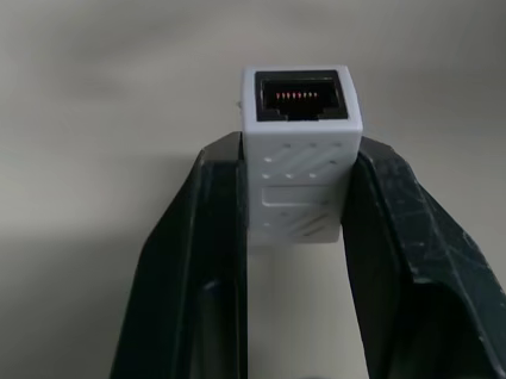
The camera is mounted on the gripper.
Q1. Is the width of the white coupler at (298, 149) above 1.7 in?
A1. no

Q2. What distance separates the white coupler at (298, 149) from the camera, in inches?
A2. roughly 3.2 in

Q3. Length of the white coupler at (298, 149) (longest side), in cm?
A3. roughly 3.6 cm

